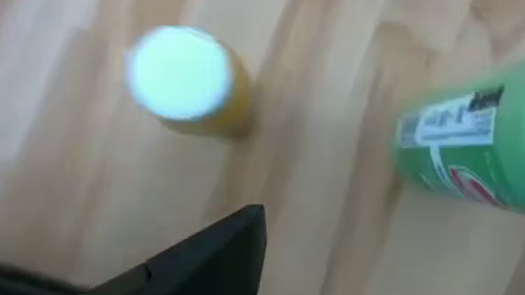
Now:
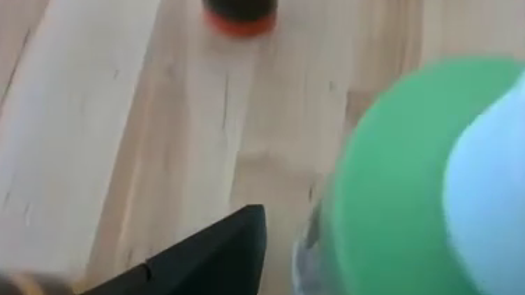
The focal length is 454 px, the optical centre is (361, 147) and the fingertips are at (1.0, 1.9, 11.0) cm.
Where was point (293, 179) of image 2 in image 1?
[417, 49]
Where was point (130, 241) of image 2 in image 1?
[290, 64]
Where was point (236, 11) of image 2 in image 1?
out of view
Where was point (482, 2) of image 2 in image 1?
out of view
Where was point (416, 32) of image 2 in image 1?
out of view
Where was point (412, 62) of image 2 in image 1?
out of view
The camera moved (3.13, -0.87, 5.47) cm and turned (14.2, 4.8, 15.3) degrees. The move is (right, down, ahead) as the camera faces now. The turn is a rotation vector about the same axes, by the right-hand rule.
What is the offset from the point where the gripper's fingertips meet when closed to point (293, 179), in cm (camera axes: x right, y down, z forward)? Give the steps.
Match in image 1: (417, 49)
Lens distortion: small
With the camera's turn undone = (417, 49) rotated by (-14.2, -4.8, -15.3) degrees = (366, 156)
Disparity in x = 366 − 293 = 73 px
Pixels from centre = 366 − 361 = 5 px
Depth = (focal length × move right − pixels from centre × move ahead) ÷ disparity = (454 × 3.13 − 5 × 5.47) ÷ 73 = (1421.02 − 27.35) ÷ 73 = 1393.67 ÷ 73 = 19.1 cm
Right of the camera = (x − centre x) × depth ÷ focal length = (293 − 361) × 19.1 ÷ 454 = -2.9 cm
Down from the camera = (y − centre y) × depth ÷ focal length = (179 − 147) × 19.1 ÷ 454 = 1.3 cm
Offset = (right, down, depth) − fingertips = (-2.9, 1.3, 19.1) − (1.0, 1.9, 11.0) = (-3.9, -0.6, 8.1) cm
Would closing now pinch that exact spot? no
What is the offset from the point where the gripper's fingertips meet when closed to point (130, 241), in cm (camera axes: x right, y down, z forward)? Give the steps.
Match in image 1: (290, 64)
Lens distortion: small
With the camera's turn undone = (290, 64) rotated by (-14.2, -4.8, -15.3) degrees = (247, 203)
Disparity in x = 247 − 130 = 117 px
Pixels from centre = 247 − 361 = -114 px
Depth = (focal length × move right − pixels from centre × move ahead) ÷ disparity = (454 × 3.13 − (-114) × 5.47) ÷ 117 = (1421.02 − (-623.58)) ÷ 117 = 2044.6 ÷ 117 = 17.5 cm
Right of the camera = (x − centre x) × depth ÷ focal length = (130 − 361) × 17.5 ÷ 454 = -8.9 cm
Down from the camera = (y − centre y) × depth ÷ focal length = (241 − 147) × 17.5 ÷ 454 = 3.6 cm
Offset = (right, down, depth) − fingertips = (-8.9, 3.6, 17.5) − (1.0, 1.9, 11.0) = (-9.9, 1.7, 6.5) cm
Would closing now pinch that exact spot? no
